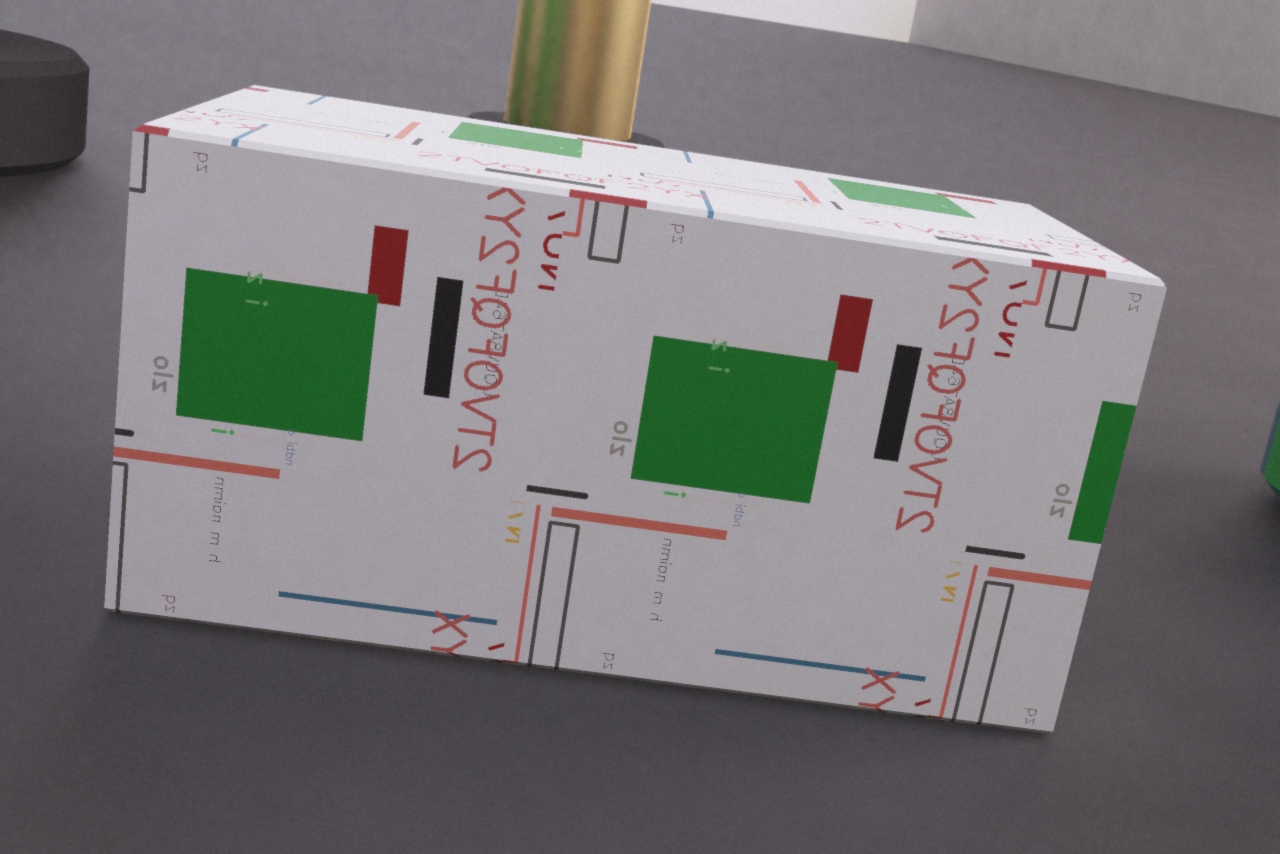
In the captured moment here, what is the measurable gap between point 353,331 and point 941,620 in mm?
85

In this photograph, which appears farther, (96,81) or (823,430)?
(96,81)

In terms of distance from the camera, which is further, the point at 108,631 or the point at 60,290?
the point at 60,290

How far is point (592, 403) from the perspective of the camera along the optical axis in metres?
0.194

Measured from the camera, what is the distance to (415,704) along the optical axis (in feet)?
0.623

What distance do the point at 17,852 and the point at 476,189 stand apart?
8.9 cm

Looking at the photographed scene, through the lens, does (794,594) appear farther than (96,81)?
No

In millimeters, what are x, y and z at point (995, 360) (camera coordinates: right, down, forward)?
(45, -8, 193)

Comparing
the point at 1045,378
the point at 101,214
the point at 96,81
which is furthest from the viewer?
the point at 96,81

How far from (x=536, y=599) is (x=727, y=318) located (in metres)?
0.045

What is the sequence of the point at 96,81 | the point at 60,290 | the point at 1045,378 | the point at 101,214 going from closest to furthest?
the point at 1045,378 → the point at 60,290 → the point at 101,214 → the point at 96,81

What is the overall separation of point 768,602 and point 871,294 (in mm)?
43

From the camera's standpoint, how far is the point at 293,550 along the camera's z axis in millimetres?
199

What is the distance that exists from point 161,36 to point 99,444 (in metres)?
0.828

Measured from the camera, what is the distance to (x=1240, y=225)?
919 millimetres

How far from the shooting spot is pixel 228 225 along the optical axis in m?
0.186

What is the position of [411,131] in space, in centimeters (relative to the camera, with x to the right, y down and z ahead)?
(-3.2, -4.2, 21.7)

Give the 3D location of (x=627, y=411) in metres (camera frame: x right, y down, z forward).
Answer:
(-0.002, -0.002, 0.194)

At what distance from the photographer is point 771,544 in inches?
7.87

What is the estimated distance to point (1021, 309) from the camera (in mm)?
192

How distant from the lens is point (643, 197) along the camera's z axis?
7.48 inches

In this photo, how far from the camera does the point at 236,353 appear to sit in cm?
19.1

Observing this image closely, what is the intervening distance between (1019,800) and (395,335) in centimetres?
9.6
